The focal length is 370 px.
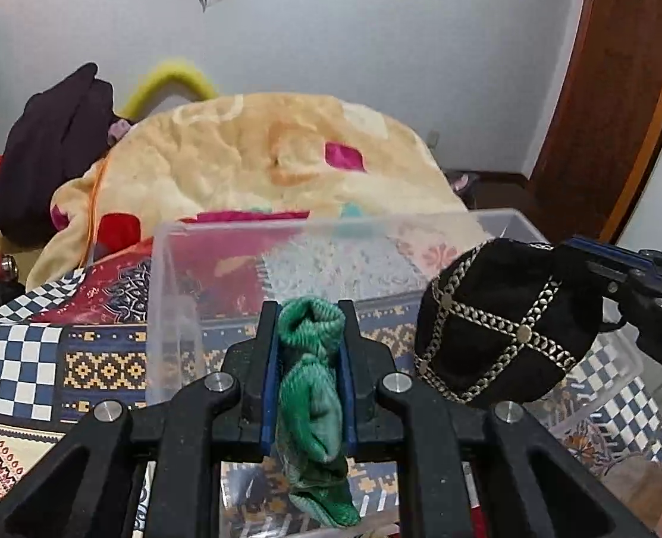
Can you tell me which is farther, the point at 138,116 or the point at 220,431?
the point at 138,116

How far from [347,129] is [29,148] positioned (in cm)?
68.0

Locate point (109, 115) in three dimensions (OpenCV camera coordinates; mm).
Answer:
(-501, -333, 659)

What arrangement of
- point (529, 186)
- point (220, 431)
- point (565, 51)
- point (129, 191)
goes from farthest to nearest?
point (529, 186) → point (565, 51) → point (129, 191) → point (220, 431)

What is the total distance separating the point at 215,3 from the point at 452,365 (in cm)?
143.6

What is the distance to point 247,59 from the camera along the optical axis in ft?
4.104

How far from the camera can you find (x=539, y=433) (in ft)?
0.201

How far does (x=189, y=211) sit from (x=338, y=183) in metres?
0.252

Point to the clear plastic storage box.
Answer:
(179, 289)

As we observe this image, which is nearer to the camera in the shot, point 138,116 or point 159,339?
point 159,339

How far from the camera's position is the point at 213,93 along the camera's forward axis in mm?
1290

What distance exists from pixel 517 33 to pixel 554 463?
7.102 feet

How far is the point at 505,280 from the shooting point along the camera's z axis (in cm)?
17.0

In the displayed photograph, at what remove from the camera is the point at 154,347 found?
0.422 feet

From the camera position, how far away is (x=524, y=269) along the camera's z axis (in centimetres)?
16.6

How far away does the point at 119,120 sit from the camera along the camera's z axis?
2.277ft

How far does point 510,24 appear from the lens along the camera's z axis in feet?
4.740

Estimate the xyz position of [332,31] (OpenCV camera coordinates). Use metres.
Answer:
(0.019, -0.966, 1.272)
